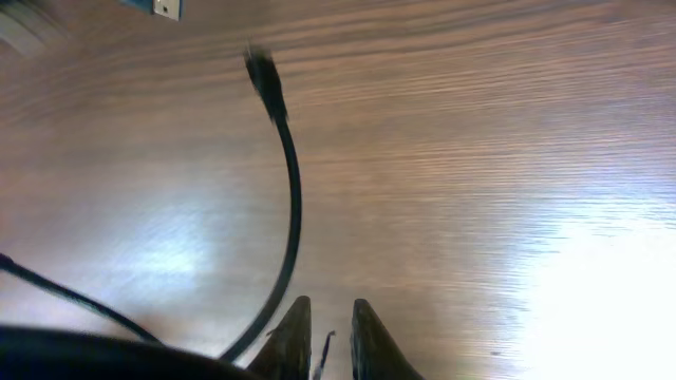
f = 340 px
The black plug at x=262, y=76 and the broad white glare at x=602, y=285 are 11.3 inches apart.
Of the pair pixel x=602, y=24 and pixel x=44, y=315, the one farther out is pixel x=44, y=315.
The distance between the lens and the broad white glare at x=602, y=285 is 9.3 inches.
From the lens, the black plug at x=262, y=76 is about 10.3 inches away.
